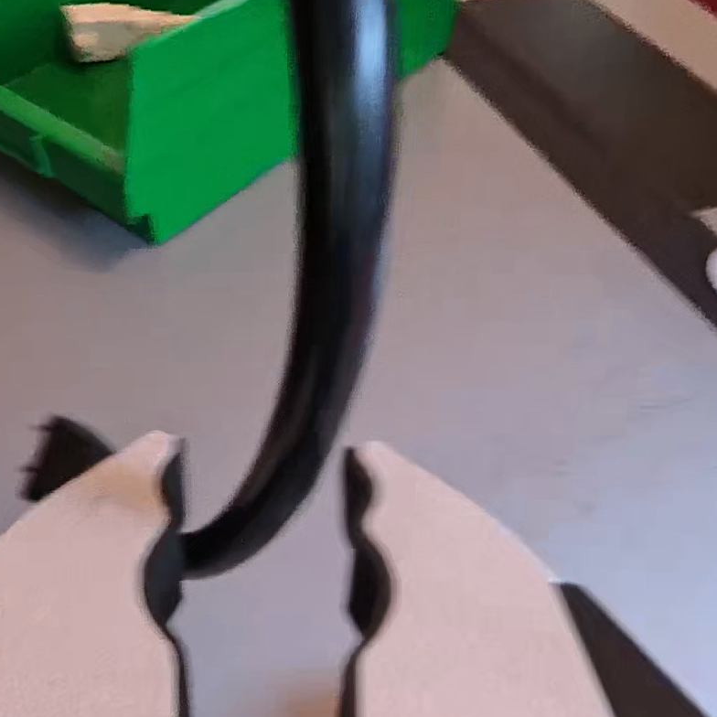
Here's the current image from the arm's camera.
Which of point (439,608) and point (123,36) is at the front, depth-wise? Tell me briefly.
Point (439,608), I think.
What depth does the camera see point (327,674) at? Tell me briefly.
Around 23.9 centimeters.
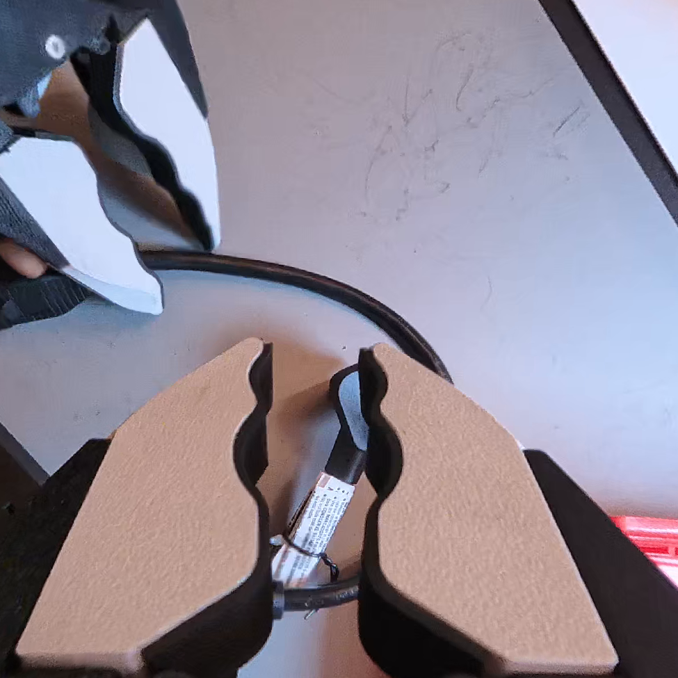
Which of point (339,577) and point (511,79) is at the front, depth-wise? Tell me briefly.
Point (339,577), I think.
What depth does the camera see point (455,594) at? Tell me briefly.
Around 6.8 centimeters.
